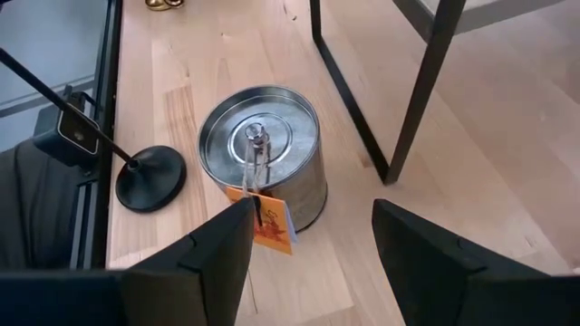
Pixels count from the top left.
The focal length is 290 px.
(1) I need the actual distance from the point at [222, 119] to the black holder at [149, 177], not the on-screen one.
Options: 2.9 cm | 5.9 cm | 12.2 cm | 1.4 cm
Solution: 12.2 cm
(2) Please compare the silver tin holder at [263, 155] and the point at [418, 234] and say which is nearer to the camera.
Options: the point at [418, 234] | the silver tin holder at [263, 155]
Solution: the point at [418, 234]
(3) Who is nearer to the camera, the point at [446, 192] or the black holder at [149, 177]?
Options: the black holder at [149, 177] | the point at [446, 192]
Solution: the point at [446, 192]
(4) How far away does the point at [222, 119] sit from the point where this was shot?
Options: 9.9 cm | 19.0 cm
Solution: 19.0 cm
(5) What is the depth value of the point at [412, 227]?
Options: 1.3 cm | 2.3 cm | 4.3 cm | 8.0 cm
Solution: 8.0 cm
